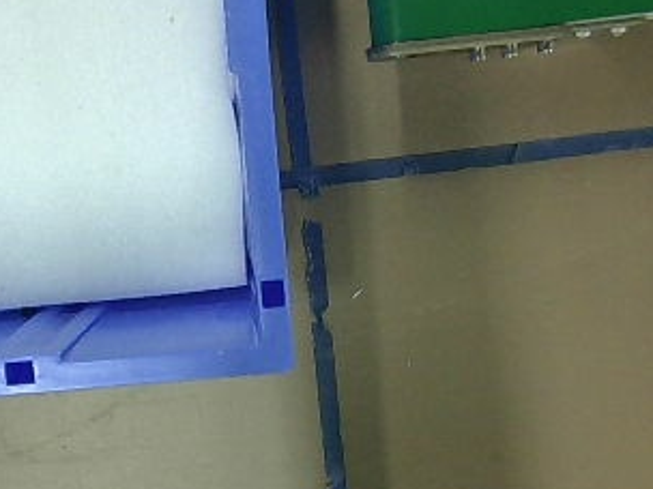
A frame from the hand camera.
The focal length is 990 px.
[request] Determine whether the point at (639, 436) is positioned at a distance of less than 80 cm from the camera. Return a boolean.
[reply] true
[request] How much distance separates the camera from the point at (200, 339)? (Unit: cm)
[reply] approx. 39 cm
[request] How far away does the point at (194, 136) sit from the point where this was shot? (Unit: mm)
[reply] approx. 457 mm
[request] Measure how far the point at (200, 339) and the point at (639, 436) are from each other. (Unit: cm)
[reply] approx. 26 cm
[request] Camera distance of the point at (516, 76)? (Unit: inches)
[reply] approx. 20 in
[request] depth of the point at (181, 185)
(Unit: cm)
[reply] approx. 46 cm
